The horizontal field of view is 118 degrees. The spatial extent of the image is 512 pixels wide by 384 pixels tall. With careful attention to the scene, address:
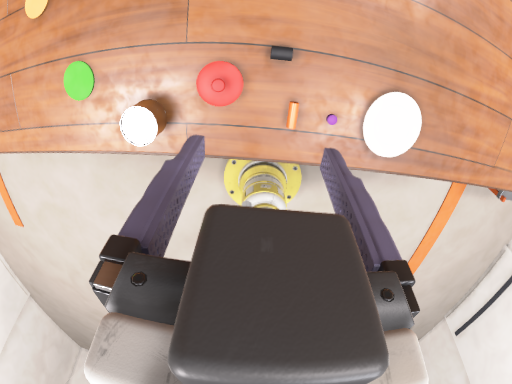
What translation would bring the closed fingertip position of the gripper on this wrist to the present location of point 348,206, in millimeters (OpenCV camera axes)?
(39, 34, -53)

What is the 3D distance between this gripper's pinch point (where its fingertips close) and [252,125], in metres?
0.262

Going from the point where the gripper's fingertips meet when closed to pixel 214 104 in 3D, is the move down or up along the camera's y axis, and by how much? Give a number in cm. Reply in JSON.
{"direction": "up", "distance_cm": 11.6}

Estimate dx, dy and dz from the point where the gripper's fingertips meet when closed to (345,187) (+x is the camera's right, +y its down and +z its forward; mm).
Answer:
(41, 25, -44)

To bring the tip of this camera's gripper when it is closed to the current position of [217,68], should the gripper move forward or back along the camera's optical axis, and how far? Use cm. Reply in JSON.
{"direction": "forward", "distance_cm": 18.4}

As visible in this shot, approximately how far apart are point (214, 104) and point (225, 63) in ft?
0.231

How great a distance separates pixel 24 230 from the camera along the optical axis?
1.688 m

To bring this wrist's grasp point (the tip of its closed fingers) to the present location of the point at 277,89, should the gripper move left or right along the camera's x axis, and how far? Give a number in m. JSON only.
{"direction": "right", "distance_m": 0.029}

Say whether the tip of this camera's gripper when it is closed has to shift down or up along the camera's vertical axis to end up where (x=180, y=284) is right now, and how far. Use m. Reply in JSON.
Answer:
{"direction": "down", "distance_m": 0.051}

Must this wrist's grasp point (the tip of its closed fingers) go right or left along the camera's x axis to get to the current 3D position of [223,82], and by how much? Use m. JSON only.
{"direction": "left", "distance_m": 0.055}

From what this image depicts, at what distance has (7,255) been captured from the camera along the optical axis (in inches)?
78.11

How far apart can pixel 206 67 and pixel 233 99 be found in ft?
0.225

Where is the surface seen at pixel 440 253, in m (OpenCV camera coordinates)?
(1.695, 0.565, 1.792)

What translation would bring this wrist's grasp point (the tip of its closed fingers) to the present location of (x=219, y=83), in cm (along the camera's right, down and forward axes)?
(-6.1, -13.9, 18.6)

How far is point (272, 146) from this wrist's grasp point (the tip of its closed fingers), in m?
0.275

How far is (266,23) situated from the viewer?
0.318m

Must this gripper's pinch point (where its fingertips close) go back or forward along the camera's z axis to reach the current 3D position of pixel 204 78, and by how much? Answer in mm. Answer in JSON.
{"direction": "forward", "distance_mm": 193}

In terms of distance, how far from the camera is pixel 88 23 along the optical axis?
294mm

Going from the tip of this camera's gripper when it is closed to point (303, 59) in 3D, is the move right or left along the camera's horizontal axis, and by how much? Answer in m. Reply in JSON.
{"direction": "right", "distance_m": 0.070}

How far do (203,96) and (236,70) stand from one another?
0.224ft
